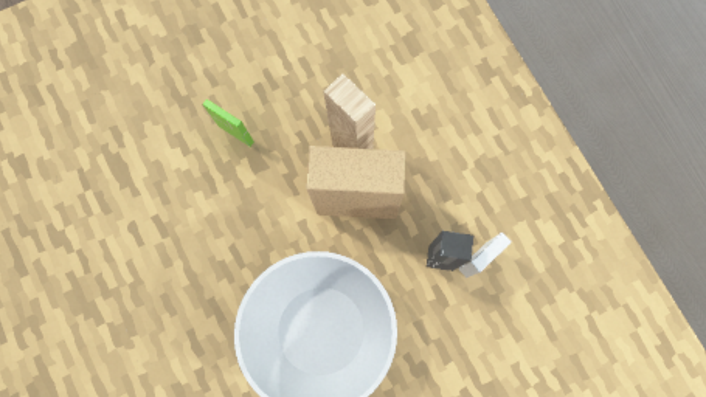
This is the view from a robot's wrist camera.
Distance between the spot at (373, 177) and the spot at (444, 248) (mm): 92
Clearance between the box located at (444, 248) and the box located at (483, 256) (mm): 6
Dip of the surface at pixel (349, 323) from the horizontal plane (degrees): 0
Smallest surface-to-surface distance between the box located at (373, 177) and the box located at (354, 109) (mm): 14
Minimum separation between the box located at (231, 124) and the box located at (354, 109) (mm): 89
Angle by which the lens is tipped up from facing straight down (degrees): 14
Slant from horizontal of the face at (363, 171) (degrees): 0
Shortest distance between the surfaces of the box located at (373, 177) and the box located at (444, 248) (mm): 47
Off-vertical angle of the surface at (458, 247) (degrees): 90
